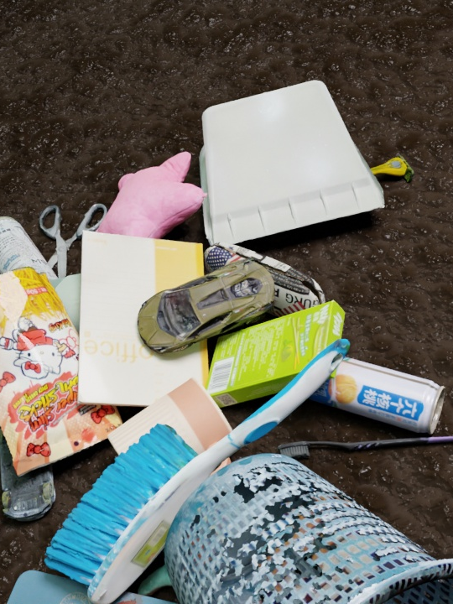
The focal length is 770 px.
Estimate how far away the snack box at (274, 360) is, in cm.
80.7
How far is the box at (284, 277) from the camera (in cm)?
89.9
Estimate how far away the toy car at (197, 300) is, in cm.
84.2
